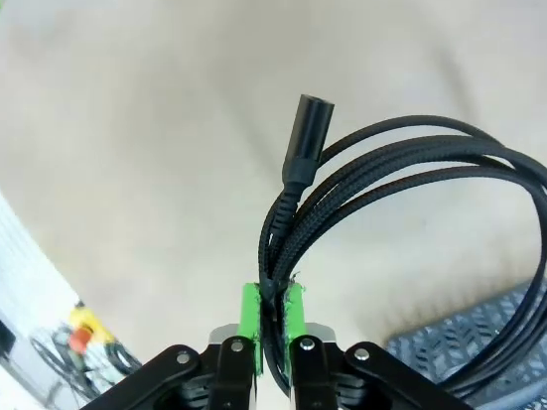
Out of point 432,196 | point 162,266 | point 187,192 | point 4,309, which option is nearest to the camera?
point 432,196

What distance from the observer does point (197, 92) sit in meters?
0.262

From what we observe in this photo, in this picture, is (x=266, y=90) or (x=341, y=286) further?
(x=341, y=286)

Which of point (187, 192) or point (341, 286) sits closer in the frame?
point (187, 192)

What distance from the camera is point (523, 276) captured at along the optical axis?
299 mm

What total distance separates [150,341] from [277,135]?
0.304 metres

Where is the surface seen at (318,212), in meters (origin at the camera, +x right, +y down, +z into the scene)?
(0.017, 0.003, 0.132)

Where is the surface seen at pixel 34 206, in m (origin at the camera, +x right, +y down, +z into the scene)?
(-0.266, 0.002, 0.337)

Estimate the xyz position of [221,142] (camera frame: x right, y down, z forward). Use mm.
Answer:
(-41, -49, 279)

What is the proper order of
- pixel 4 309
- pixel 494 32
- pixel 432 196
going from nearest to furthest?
1. pixel 494 32
2. pixel 432 196
3. pixel 4 309

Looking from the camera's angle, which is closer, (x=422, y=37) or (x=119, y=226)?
(x=422, y=37)

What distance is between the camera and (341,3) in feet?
0.719

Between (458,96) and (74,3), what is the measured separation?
31.8 cm

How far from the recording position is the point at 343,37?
0.230 meters

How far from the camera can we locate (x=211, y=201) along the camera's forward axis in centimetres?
30.4

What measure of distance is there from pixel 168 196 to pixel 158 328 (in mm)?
181

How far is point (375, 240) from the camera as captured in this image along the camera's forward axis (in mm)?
301

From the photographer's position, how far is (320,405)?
0.080 metres

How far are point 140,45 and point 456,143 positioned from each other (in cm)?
23.6

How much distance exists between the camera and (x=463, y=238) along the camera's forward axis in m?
0.290

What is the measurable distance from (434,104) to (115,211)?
295 mm

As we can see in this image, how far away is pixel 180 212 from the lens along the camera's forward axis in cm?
31.4

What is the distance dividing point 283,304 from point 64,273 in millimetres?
355
